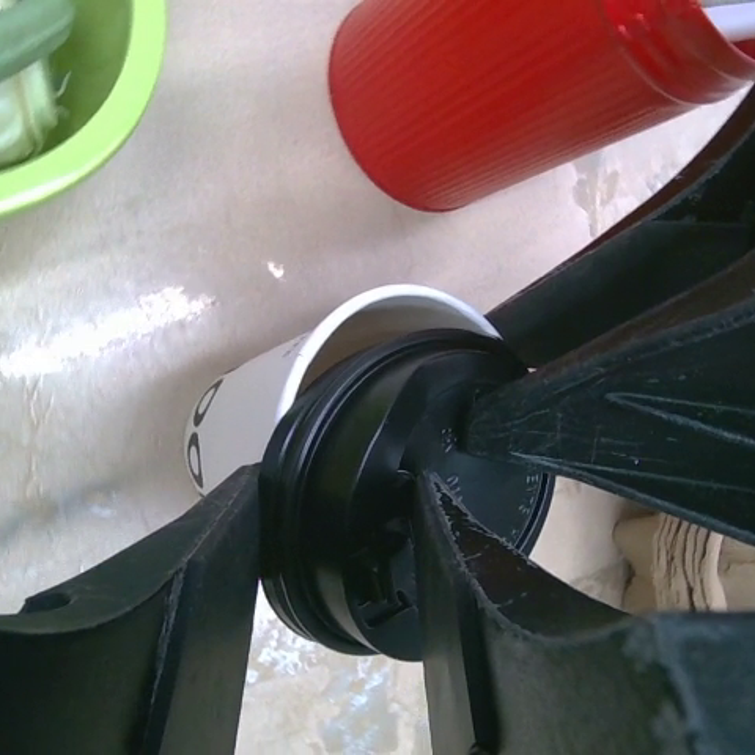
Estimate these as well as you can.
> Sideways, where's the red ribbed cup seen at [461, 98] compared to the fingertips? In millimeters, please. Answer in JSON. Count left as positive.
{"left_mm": -42}
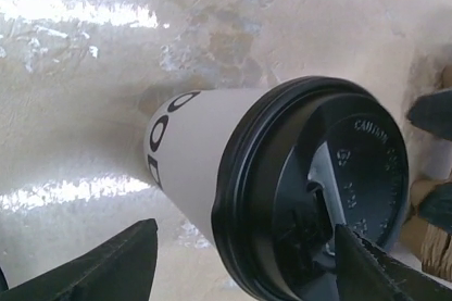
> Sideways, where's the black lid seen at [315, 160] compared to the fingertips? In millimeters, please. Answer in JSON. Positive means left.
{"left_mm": -24}
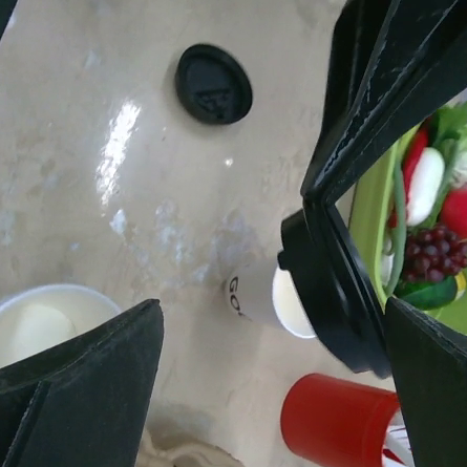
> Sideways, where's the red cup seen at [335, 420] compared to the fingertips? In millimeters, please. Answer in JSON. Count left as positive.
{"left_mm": -64}
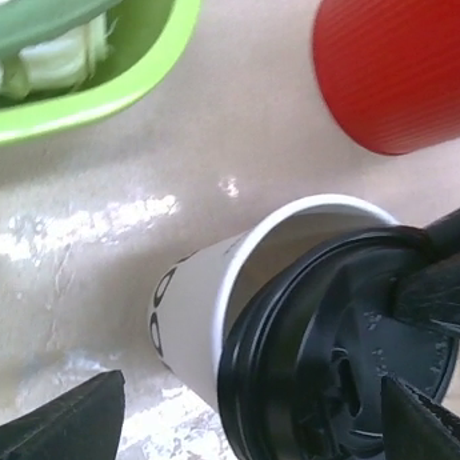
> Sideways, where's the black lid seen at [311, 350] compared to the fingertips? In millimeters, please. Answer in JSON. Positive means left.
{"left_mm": -17}
